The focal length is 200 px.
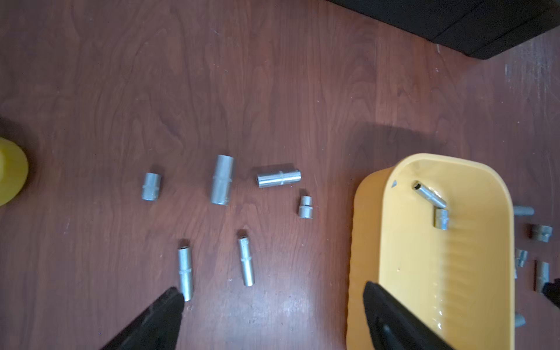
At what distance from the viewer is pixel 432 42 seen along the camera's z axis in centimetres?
28.4

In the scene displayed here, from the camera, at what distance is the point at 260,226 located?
0.21m

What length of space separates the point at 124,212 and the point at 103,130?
76 millimetres

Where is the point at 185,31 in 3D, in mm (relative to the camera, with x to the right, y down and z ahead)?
(-97, -149, 210)

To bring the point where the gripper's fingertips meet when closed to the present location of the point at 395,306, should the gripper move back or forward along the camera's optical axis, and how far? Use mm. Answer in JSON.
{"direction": "back", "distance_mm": 20}

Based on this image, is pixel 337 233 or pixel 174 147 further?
pixel 337 233

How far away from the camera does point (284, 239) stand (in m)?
0.22

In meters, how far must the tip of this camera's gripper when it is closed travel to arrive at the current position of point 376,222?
0.13

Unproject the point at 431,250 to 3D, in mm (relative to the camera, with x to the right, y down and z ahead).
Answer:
(206, 89, 259)

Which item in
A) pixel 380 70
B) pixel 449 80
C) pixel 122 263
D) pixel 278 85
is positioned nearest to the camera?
pixel 122 263

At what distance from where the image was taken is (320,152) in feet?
0.78

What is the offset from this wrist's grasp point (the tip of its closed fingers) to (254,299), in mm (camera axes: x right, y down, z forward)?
(-23, 70, 114)

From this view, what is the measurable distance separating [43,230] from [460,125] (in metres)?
0.51

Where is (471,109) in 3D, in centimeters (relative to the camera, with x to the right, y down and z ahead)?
(29.4, -9.9, 29.5)

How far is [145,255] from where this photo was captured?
0.620ft

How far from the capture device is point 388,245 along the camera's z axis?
24.6 centimetres

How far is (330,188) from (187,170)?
16.1 cm

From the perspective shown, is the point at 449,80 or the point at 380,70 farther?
the point at 449,80

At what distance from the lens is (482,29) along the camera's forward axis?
0.811 ft

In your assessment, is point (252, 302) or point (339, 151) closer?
point (252, 302)

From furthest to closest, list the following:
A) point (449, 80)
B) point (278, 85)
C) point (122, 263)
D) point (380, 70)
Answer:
point (449, 80) > point (380, 70) > point (278, 85) > point (122, 263)

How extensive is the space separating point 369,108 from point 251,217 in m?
0.20

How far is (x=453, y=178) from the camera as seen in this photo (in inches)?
9.45

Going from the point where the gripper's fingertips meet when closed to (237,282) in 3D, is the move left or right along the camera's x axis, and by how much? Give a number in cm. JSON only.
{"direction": "left", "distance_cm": 4.0}

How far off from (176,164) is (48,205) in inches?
4.37

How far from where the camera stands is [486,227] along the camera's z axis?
0.23m

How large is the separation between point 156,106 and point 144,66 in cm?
4.0
